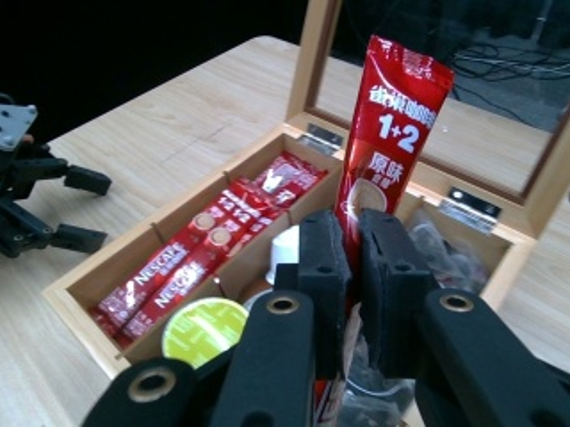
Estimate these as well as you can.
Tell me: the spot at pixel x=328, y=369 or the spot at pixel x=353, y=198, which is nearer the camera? The spot at pixel x=328, y=369
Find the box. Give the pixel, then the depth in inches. x=105, y=267, 10.7 inches
